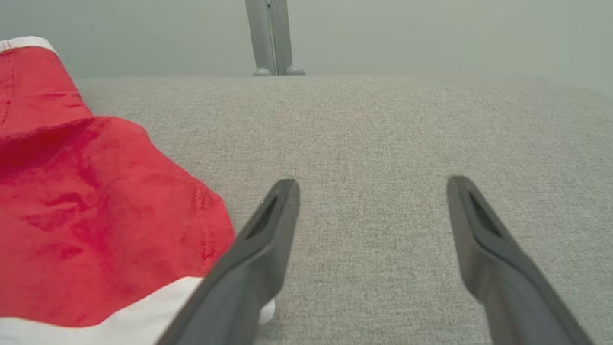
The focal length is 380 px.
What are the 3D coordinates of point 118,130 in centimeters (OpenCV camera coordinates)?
(-11.7, -2.6, 25.1)

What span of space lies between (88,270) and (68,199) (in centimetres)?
6.2

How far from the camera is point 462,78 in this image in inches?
15.57

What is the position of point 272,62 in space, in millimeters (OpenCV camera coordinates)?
(-65, -210, 727)

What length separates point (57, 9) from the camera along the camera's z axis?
667 mm

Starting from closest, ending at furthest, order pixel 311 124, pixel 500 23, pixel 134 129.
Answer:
pixel 134 129 → pixel 311 124 → pixel 500 23

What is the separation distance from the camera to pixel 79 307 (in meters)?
0.190

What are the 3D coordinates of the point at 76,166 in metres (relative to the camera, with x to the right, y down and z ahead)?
(-0.147, -0.004, 0.260)

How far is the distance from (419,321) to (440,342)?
1.3cm

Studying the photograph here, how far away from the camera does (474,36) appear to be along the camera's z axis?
2.250 ft

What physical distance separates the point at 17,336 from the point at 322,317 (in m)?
0.134

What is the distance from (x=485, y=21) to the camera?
668mm

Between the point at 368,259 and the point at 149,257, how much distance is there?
4.43 inches

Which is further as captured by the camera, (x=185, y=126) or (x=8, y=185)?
(x=185, y=126)

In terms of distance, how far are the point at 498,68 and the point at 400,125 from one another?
0.547 m

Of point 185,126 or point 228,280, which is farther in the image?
point 185,126

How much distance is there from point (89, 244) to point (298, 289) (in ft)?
0.397

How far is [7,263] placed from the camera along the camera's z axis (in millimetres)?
199

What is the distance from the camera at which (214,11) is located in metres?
0.666

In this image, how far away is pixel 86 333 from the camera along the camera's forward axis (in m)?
0.176

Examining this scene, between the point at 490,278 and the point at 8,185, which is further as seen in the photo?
the point at 8,185

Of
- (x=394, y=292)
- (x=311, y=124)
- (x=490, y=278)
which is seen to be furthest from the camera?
(x=311, y=124)

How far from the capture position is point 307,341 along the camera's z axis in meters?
0.182
